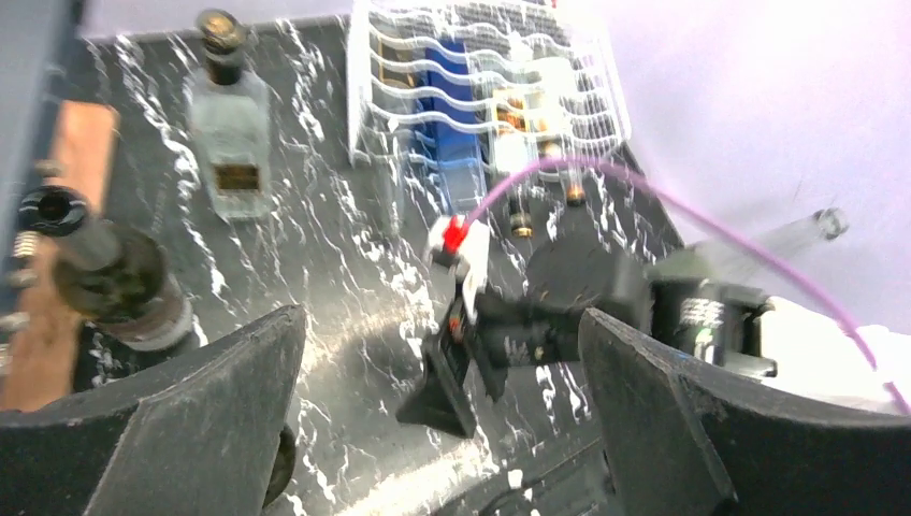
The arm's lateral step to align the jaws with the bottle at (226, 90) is 18.2 cm to the left.
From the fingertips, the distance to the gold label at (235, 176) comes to 40.3 cm.
